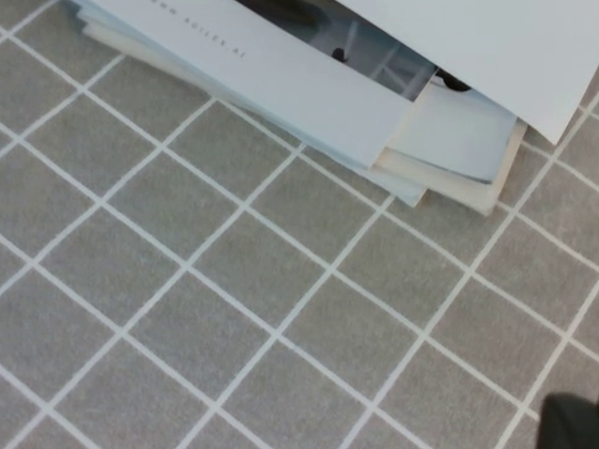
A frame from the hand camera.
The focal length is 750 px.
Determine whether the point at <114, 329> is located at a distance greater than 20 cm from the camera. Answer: yep
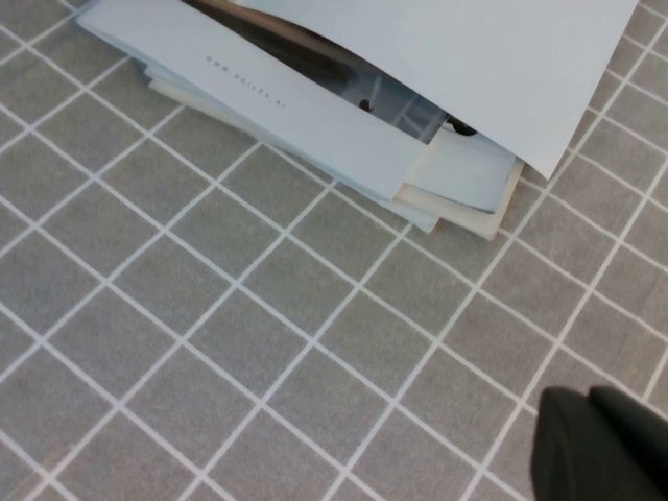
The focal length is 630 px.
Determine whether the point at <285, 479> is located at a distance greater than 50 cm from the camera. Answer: nope
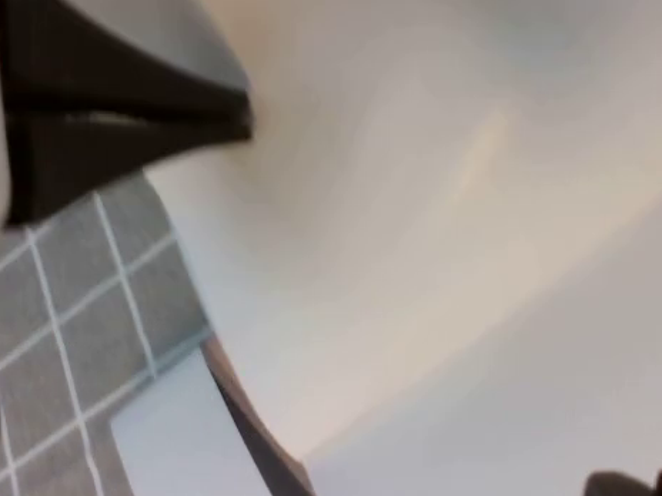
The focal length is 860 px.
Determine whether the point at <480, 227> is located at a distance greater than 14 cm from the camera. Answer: yep
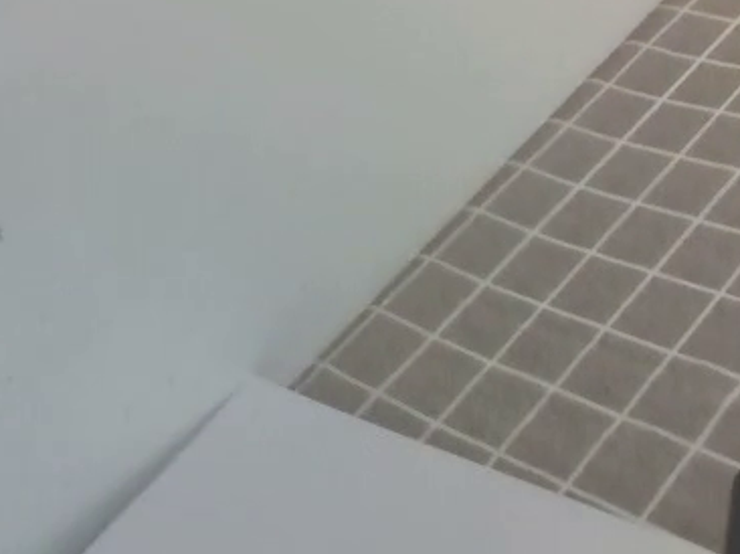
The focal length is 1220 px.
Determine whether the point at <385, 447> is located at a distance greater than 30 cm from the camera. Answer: yep
